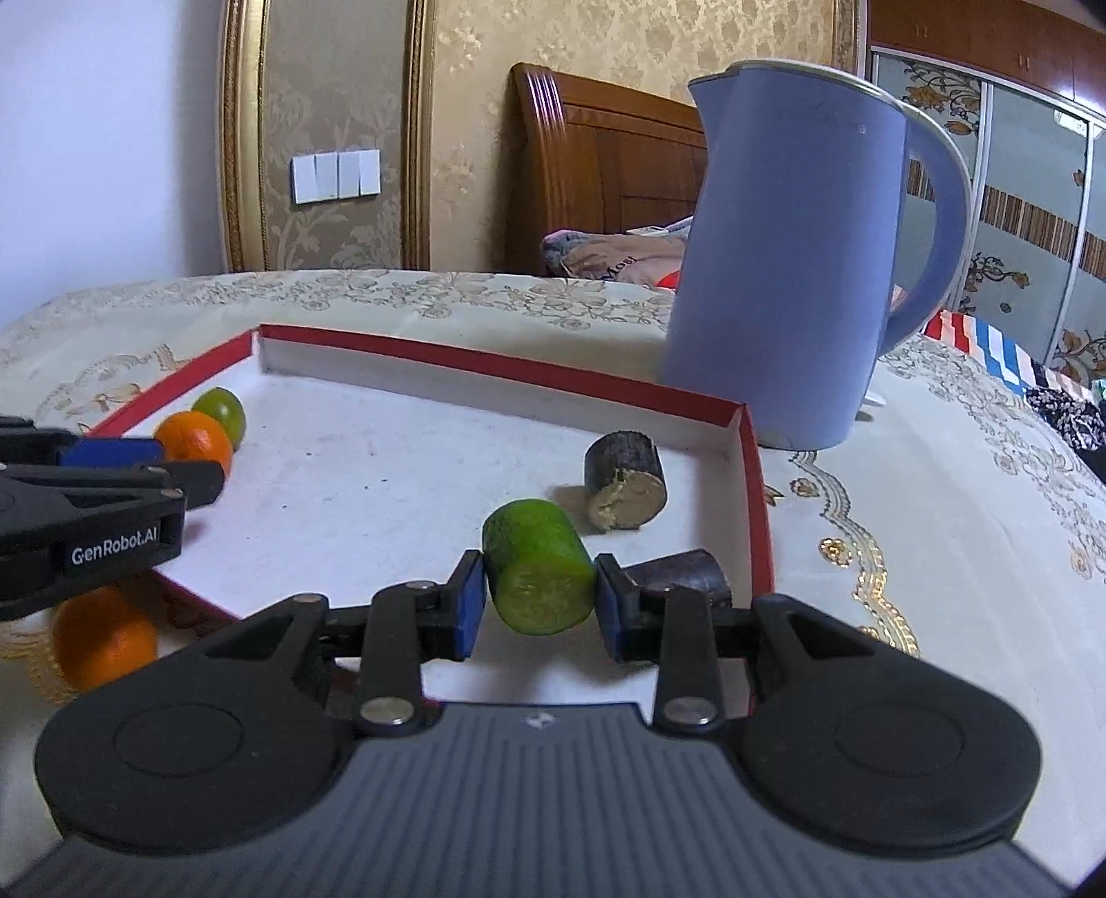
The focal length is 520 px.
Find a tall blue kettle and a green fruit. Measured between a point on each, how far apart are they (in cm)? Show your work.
Tall blue kettle: pixel (785, 319), depth ≈ 26.7 cm
Green fruit: pixel (539, 568), depth ≈ 12.5 cm
Offset in the image plane ≈ 17.3 cm
Depth offset = 26.7 - 12.5 = 14.2 cm
Straight-line distance = √(offset in the image plane² + depth offset²) = √(17.3² + 14.2²) = 22.4 cm
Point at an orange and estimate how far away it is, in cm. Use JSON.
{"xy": [190, 434], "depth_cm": 20.0}
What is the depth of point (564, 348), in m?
0.389
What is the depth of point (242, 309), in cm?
43.3
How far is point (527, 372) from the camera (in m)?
0.281
